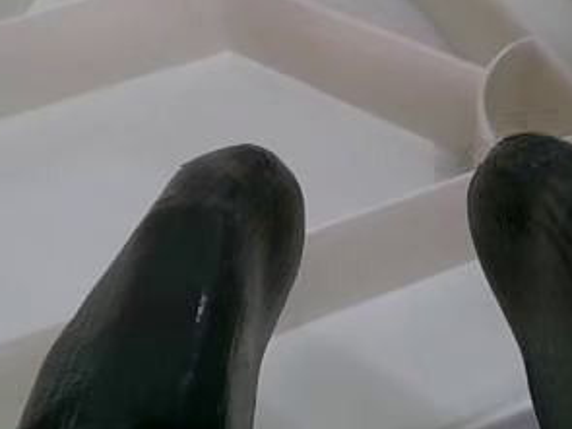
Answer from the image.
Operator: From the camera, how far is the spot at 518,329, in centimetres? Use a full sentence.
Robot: The range from the camera to the spot at 518,329 is 8.7 centimetres.
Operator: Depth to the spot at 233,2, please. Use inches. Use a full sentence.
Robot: Looking through the camera, the spot at 233,2 is about 7.3 inches away.
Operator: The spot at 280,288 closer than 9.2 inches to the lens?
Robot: Yes.
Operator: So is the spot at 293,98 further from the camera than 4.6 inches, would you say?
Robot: Yes.
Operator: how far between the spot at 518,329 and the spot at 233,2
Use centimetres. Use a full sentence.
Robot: The distance of the spot at 518,329 from the spot at 233,2 is about 12.4 centimetres.
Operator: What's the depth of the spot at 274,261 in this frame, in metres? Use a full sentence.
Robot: The range from the camera to the spot at 274,261 is 0.091 metres.
